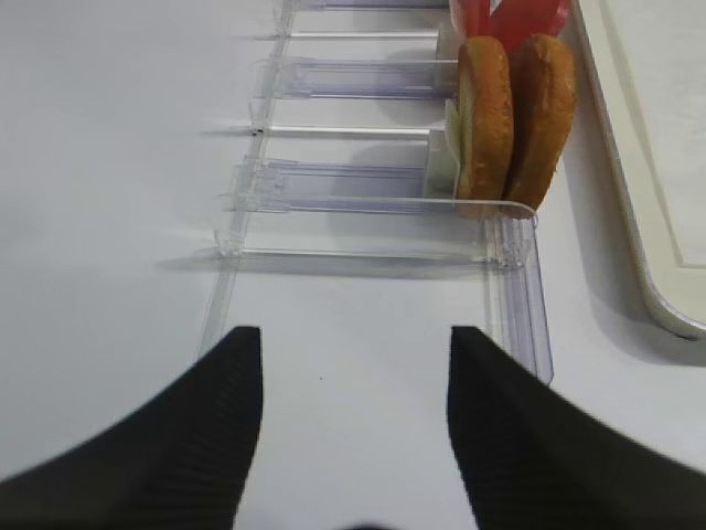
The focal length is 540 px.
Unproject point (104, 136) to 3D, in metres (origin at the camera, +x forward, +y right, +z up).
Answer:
(0.398, -0.183, 0.076)

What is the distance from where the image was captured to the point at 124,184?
370 millimetres

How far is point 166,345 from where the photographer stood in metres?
0.302

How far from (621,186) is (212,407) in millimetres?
321

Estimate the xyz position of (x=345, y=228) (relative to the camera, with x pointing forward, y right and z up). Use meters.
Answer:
(0.341, -0.005, 0.008)

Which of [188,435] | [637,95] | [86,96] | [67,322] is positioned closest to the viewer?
[188,435]

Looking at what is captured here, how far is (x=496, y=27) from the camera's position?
38.3 cm

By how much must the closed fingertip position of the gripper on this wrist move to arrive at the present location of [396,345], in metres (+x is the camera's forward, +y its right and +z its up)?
(0.175, 0.022, -0.030)

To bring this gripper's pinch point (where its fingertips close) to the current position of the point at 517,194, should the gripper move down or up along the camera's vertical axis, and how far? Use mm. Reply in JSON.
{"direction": "up", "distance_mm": 51}

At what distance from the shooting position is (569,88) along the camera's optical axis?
25.6cm

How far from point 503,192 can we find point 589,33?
219mm

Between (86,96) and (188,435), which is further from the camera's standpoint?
(86,96)

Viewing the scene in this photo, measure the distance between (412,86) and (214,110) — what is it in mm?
150

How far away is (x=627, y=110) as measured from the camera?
382 millimetres

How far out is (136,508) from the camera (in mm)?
55

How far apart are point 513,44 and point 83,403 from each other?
33.8 centimetres

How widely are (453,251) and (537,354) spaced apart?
7.6 cm

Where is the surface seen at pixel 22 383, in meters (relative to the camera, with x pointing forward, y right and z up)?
(0.294, -0.179, -0.078)

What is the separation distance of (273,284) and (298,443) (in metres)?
0.093

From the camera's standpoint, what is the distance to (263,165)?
1.225ft

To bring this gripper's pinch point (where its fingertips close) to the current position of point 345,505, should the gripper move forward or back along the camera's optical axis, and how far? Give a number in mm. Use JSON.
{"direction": "forward", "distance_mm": 132}

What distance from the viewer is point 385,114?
396 millimetres

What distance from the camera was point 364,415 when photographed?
10.84 inches

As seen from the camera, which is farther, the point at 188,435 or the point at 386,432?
the point at 386,432

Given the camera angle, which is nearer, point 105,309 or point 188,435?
point 188,435

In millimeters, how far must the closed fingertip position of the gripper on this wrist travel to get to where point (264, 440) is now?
173

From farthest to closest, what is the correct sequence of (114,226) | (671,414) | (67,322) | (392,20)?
1. (392,20)
2. (114,226)
3. (67,322)
4. (671,414)
